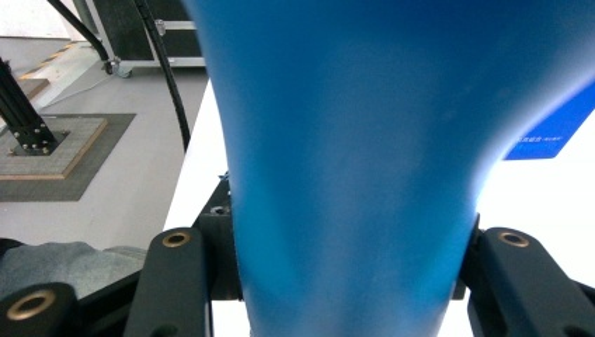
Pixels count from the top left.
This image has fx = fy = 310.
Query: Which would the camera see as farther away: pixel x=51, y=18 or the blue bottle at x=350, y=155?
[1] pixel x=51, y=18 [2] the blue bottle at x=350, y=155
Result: [1] pixel x=51, y=18
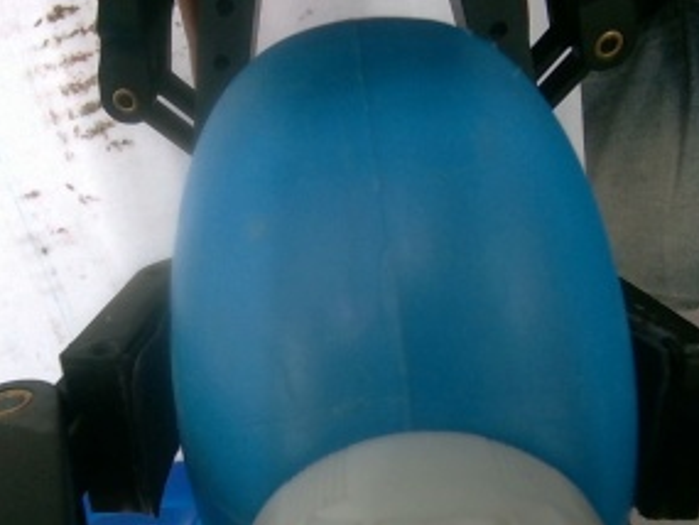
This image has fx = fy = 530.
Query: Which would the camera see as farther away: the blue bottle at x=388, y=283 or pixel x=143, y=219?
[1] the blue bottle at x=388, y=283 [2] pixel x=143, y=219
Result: [2] pixel x=143, y=219
